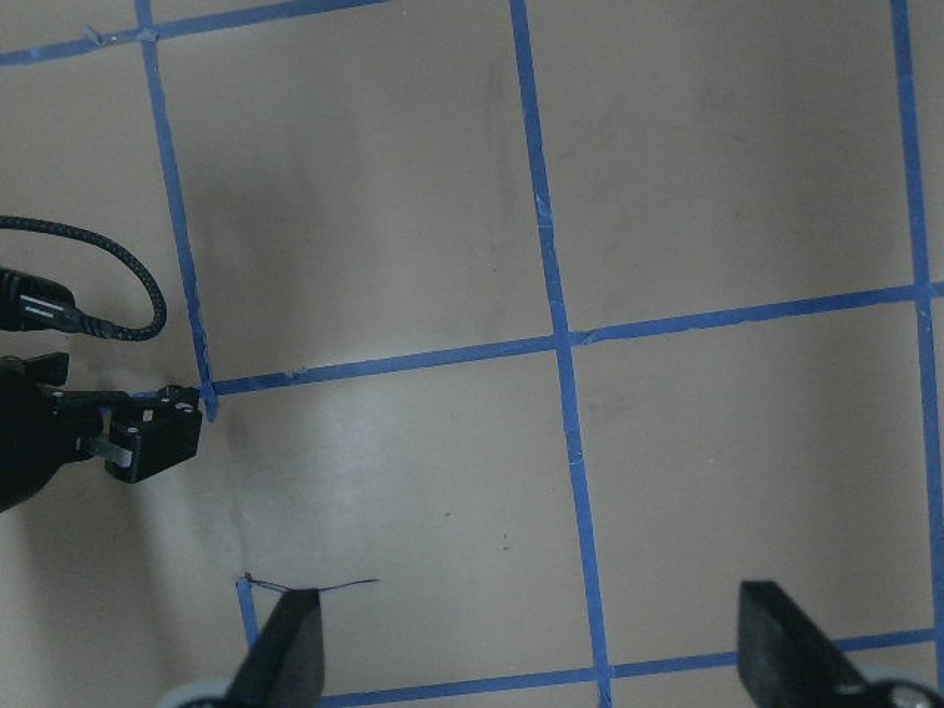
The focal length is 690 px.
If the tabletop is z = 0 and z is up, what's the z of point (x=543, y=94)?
0 cm
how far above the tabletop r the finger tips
31 cm
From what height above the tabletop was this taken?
46 cm
